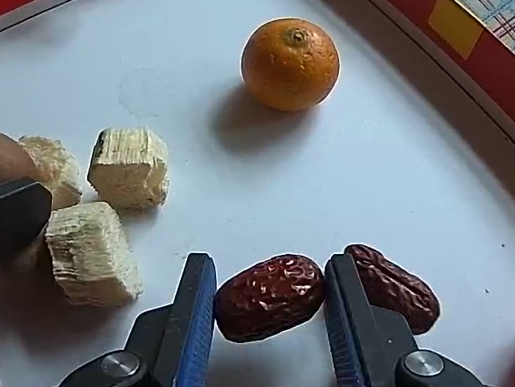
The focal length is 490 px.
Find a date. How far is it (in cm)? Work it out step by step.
Position in the image: (273, 295)
Edges: (255, 265), (283, 330)
Size in the image = √((283 − 255)² + (330 − 265)²) = 71 px
Actual size ≈ 1.7 cm
Distance = focal length × actual size ÷ size in the image = 490 × 1.7 ÷ 71 = 11.7 cm
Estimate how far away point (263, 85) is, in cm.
16.5
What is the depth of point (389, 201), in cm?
15.9
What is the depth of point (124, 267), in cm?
12.4
